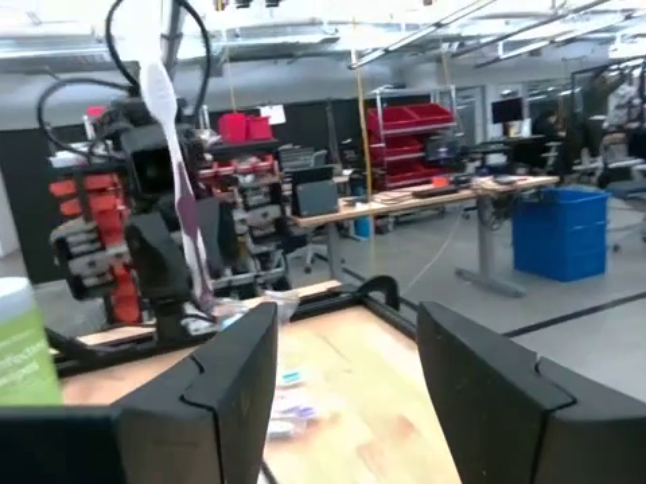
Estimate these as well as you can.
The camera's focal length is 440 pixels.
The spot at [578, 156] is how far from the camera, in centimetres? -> 524.0 centimetres
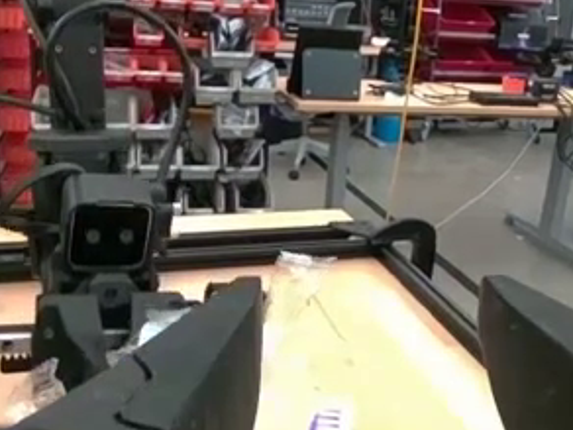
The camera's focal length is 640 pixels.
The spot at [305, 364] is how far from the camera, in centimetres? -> 59.3 centimetres
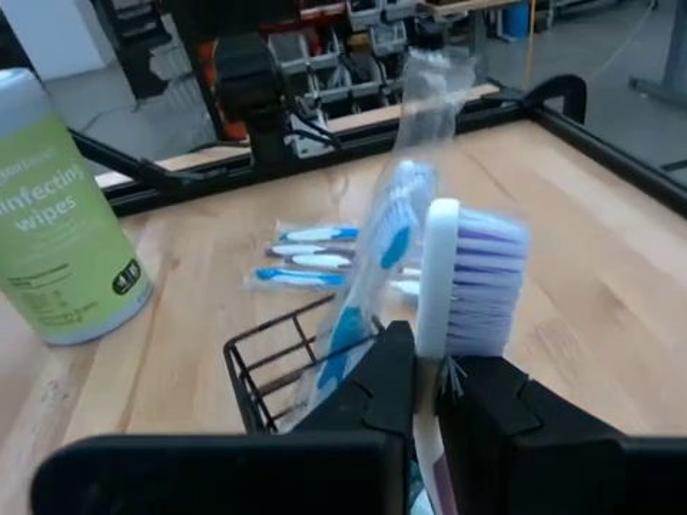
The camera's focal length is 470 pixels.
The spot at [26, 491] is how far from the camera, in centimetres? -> 31.1 centimetres
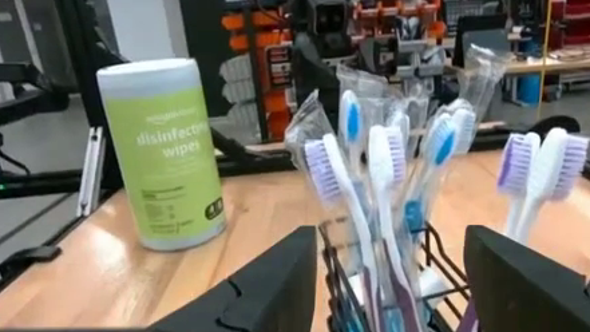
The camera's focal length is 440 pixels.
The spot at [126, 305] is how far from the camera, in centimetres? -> 43.5 centimetres
